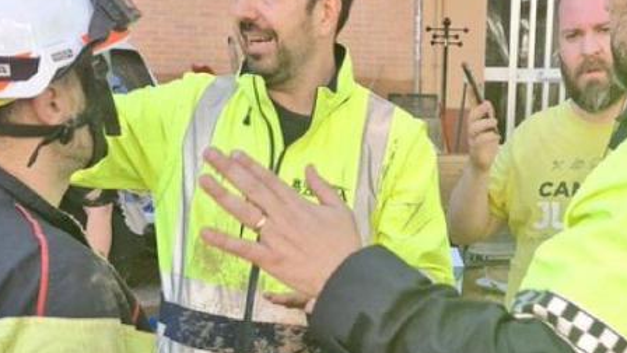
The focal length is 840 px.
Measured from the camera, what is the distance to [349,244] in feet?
4.08

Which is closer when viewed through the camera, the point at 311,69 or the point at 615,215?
the point at 615,215

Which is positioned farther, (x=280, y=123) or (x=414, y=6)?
(x=414, y=6)

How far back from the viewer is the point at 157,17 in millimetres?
10953

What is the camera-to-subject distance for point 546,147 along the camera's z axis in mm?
2752

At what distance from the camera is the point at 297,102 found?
7.69 ft

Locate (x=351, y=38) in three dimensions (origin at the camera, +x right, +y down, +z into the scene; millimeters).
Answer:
(509, -1734, 10681)

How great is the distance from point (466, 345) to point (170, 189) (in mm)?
1377

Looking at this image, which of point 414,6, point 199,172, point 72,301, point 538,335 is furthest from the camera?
point 414,6

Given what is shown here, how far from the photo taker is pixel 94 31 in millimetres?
1698

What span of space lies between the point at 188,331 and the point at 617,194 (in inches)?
54.3

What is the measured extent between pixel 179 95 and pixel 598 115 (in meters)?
1.35

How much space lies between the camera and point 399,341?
3.75ft

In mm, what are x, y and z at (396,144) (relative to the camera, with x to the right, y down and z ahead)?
(231, -86, 2292)

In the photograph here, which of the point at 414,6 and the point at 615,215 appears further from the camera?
the point at 414,6

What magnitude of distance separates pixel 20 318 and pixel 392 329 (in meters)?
0.60

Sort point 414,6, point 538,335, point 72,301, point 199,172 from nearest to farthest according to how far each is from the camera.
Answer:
point 538,335
point 72,301
point 199,172
point 414,6

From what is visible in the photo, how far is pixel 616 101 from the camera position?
267cm

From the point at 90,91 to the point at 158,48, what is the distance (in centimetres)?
947

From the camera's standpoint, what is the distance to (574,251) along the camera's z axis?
1.09 meters

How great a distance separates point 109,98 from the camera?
5.84 ft

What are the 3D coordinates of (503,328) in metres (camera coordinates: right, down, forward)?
(0.25, 0.20, 1.10)

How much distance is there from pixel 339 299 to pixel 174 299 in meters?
1.16
